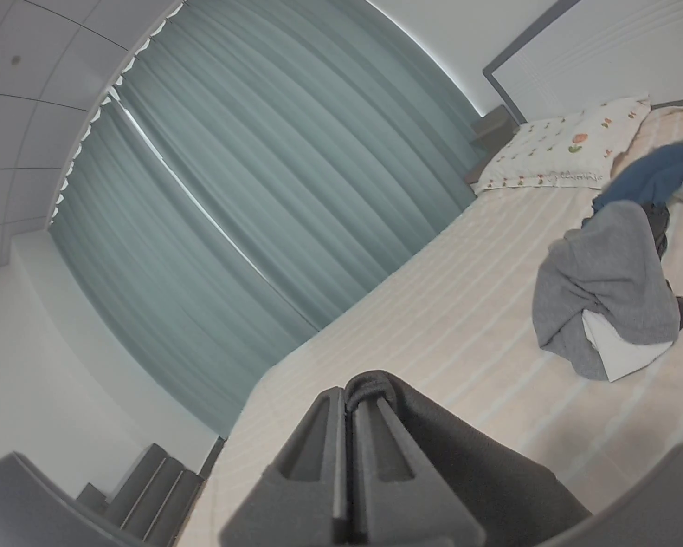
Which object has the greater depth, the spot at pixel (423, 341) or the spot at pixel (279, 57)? spot at pixel (279, 57)
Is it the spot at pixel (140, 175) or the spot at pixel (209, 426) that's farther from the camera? spot at pixel (209, 426)
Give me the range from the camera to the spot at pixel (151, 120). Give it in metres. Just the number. 1.23
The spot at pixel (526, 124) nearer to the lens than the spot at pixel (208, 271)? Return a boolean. True
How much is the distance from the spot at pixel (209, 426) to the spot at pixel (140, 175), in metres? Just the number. 2.31
